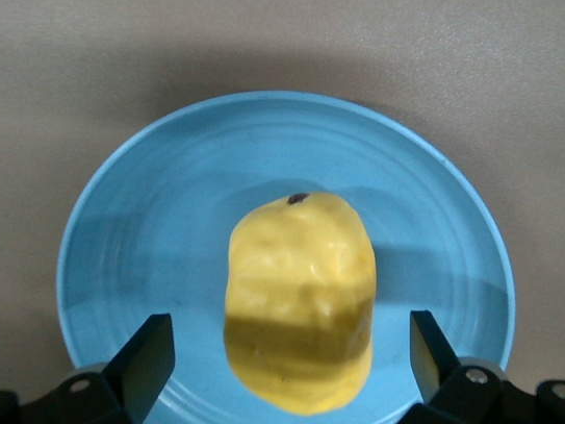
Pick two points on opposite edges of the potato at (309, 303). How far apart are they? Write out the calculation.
Physical span ~ 5.3 cm
Edges: (226, 298), (372, 307)
Apparent span = sqrt((372 - 226)**2 + (307 - 298)**2) = 146 px
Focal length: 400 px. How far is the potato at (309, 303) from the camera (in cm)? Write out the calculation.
Distance = focal length * physical span / apparent span = 400 * 5.3 / 146 = 14.5 cm
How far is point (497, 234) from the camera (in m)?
0.156
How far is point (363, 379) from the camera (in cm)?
15.5
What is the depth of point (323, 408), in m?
0.149
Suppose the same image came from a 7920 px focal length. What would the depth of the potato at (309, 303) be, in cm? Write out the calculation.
Distance = focal length * physical span / apparent span = 7920 * 5.3 / 146 = 287.5 cm
